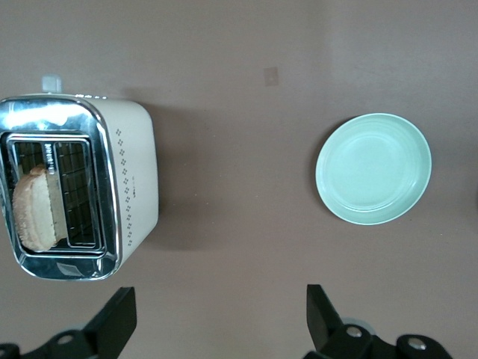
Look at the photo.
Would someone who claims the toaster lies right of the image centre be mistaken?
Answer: Yes
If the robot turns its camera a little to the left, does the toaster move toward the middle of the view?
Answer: Yes
